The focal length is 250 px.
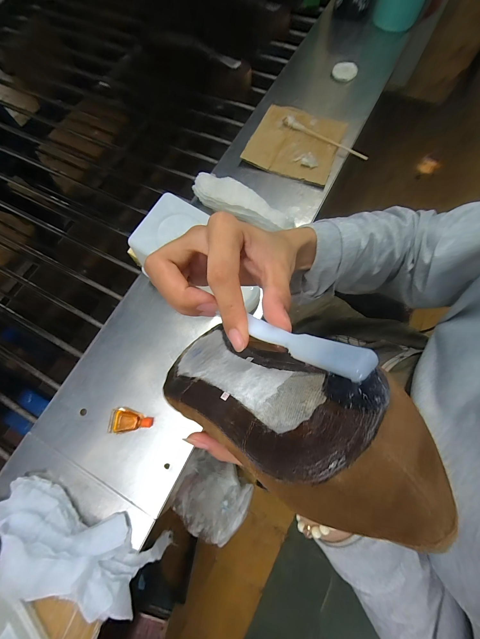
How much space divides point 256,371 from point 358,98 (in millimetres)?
845

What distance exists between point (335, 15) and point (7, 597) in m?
1.291

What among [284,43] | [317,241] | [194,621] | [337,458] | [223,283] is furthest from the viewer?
[194,621]

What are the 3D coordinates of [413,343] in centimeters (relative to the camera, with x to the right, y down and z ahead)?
(30.0, 4.2, 44.0)

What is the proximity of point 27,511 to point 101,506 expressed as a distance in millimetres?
88

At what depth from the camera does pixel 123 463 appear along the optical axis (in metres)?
0.376

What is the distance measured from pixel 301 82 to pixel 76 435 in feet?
3.165

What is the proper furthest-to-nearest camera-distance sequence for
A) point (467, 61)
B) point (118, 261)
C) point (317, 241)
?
point (467, 61)
point (118, 261)
point (317, 241)

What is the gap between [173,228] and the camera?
0.340 meters

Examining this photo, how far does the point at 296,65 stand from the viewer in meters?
0.662

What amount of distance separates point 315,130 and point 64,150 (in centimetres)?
80.0

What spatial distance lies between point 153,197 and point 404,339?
3.039 ft

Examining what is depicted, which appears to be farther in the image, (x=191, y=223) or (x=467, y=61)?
(x=467, y=61)

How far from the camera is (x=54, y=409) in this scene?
400 millimetres

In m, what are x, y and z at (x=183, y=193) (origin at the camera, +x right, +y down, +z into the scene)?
(-0.200, -0.444, 0.890)

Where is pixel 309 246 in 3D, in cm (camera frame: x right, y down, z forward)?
(6.5, -6.9, 23.9)

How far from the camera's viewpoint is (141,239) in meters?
0.328

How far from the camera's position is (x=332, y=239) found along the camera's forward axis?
0.254 m

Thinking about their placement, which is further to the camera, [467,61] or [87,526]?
[467,61]

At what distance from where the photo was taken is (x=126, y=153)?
32.16 inches

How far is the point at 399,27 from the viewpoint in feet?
2.096

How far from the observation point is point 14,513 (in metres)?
0.334
